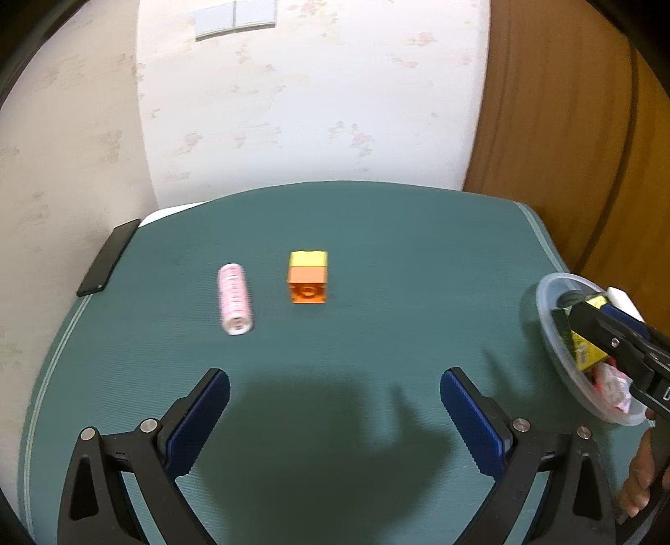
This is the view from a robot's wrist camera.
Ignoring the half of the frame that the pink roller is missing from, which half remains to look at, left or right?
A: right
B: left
B
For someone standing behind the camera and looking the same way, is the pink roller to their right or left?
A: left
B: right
A
